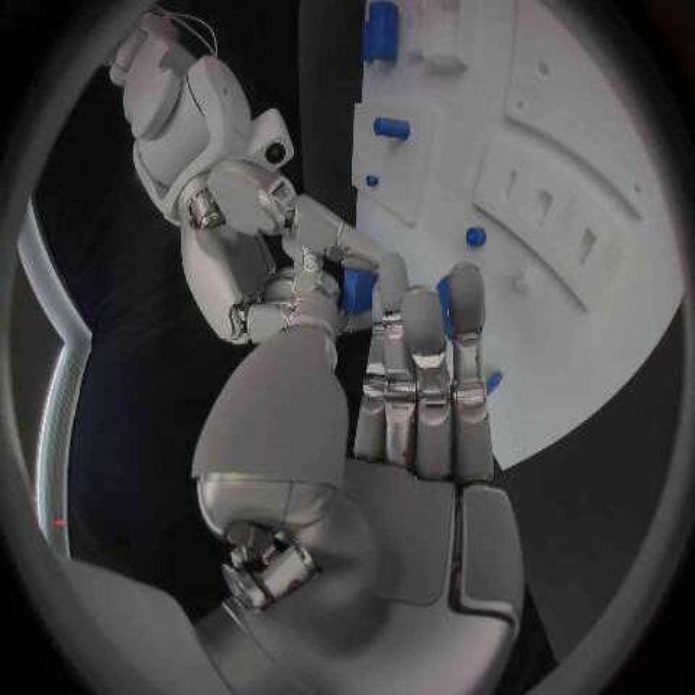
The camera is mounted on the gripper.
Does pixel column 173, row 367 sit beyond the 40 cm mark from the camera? yes
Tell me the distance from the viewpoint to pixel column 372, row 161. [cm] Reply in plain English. Somewhere near 21.6 cm.
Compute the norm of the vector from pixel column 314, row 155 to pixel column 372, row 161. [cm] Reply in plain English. Approximately 29.8 cm.
